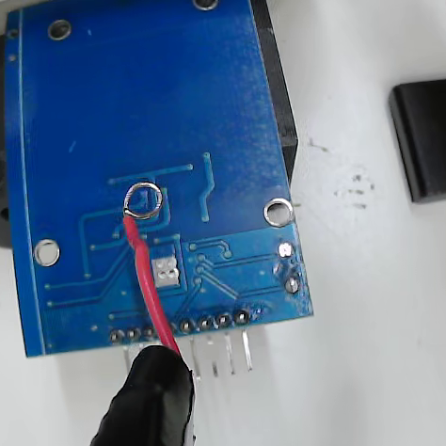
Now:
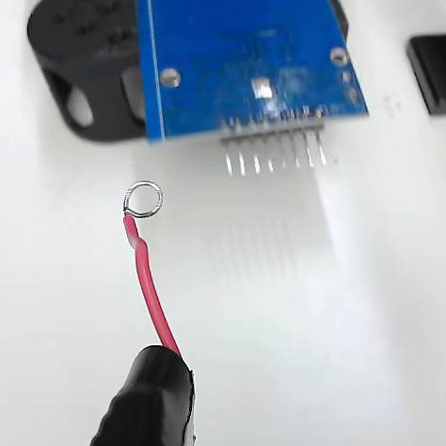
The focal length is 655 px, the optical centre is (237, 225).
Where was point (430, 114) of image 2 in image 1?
[413, 201]
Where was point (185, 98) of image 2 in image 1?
[67, 286]
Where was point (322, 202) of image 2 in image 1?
[266, 332]
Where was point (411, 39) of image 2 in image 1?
[397, 89]
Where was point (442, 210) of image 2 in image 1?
[417, 336]
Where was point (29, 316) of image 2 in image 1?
out of view
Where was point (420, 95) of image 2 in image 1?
[402, 170]
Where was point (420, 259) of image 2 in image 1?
[382, 401]
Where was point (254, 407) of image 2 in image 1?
out of view
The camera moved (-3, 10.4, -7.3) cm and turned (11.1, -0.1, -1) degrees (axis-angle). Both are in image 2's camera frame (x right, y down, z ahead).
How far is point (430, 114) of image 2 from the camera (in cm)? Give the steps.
Match in image 1: (413, 201)
Lens distortion: too large to triangulate
Estimated depth ≈ 33.7 cm
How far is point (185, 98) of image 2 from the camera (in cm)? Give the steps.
Match in image 1: (67, 286)
Lens distortion: too large to triangulate
Estimated depth ≈ 25.2 cm
